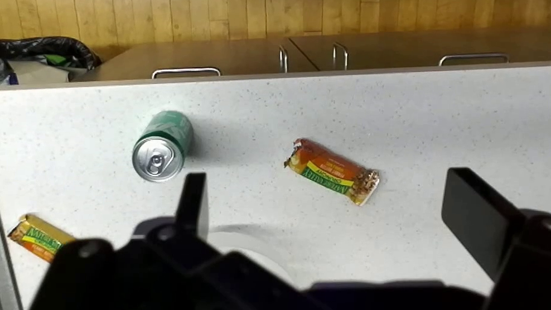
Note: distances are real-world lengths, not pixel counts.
1. How far does point <255, 180> sit from point <545, 40>?
About 0.870 meters.
2. How far is it from the spot at pixel <248, 242> over to point <380, 226>?
About 0.187 meters.
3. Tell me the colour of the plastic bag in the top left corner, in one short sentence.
The plastic bag is black.
4. Could you figure out which of the spot at pixel <248, 242> and point <507, 223> is farther away?
The spot at pixel <248, 242>.
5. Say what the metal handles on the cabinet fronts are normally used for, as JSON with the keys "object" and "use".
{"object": "metal handles", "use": "pulling the drawers or doors open and closed"}
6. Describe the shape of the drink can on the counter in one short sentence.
The can is a cylinder.
